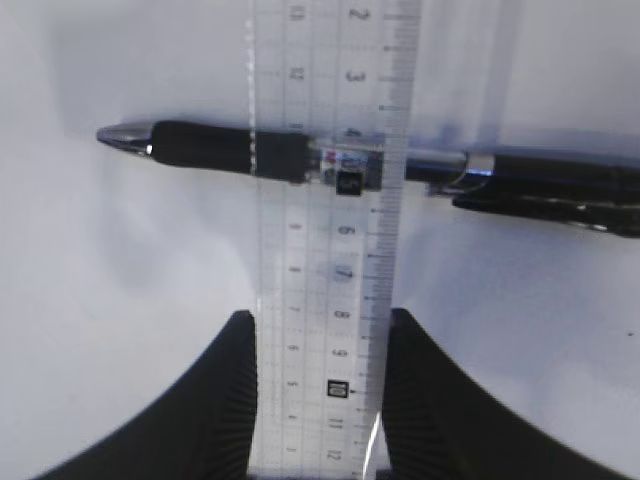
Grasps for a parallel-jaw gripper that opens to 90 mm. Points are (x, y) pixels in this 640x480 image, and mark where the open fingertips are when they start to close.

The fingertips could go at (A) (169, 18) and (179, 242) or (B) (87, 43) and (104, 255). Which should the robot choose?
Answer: A

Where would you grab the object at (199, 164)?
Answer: [[182, 74], [182, 201]]

